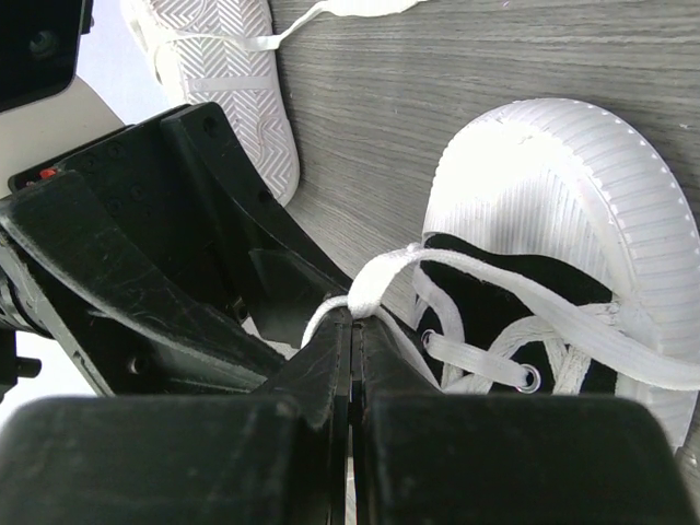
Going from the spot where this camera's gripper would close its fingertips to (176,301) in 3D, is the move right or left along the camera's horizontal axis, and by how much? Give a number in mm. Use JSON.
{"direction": "left", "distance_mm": 51}

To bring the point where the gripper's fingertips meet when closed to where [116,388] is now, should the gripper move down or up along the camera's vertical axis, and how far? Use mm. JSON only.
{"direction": "down", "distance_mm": 22}

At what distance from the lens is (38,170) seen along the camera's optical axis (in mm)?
145

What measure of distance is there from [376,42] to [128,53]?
45.3 cm

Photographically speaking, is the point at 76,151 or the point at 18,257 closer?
the point at 18,257

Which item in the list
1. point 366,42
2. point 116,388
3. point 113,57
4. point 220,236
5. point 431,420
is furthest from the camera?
point 113,57

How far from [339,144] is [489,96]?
0.121 metres

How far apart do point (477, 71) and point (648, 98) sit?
75 mm

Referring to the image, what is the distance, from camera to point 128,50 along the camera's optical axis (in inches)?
22.93

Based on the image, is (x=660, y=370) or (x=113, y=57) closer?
(x=660, y=370)

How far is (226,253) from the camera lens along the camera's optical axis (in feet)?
0.587

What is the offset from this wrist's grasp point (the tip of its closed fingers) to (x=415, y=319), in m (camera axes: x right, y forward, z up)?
(0.024, 0.029, -0.004)

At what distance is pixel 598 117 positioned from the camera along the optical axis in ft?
0.447

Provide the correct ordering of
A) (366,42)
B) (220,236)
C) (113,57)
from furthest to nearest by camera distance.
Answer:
(113,57), (366,42), (220,236)

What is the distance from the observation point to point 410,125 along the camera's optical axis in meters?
0.241

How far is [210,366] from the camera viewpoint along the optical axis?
14.6 centimetres

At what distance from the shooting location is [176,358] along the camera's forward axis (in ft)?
0.502

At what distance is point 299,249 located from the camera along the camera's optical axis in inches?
6.68

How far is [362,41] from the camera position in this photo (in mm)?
270

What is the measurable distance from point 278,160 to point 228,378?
0.212 meters

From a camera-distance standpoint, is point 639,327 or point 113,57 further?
point 113,57

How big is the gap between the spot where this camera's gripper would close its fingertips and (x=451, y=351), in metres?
0.035

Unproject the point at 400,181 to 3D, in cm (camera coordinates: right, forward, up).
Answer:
(2.7, 25.1, 4.3)

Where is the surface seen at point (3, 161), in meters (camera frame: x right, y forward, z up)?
(-0.100, 0.138, 0.029)

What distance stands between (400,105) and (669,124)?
133 mm

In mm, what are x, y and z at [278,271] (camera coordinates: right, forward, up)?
(-26, 170, -3)

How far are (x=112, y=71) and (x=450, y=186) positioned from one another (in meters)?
0.573
